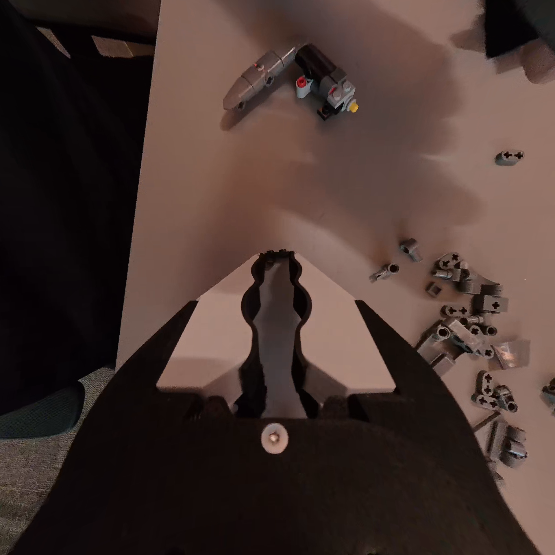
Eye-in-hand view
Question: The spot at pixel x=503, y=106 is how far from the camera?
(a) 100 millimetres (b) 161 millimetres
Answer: b

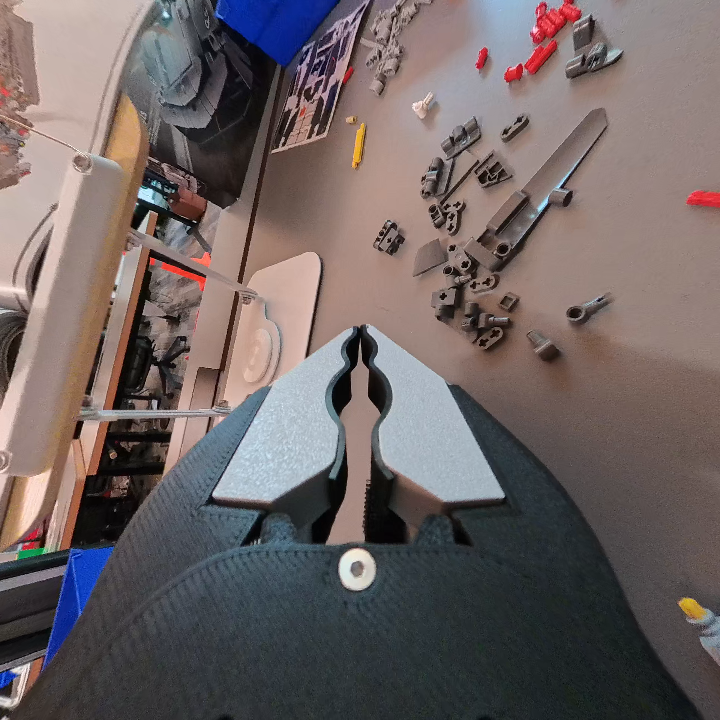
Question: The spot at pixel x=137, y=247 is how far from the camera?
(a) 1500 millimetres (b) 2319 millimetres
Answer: a

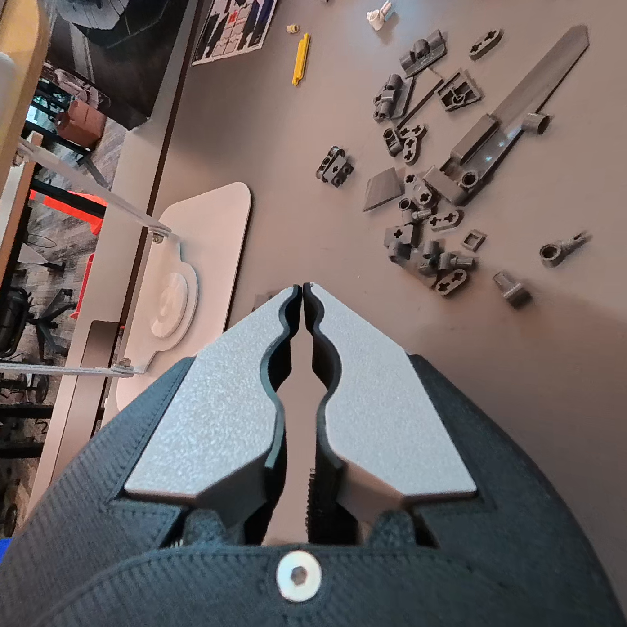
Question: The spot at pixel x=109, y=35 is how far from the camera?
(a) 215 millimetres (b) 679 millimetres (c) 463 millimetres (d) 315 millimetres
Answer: c

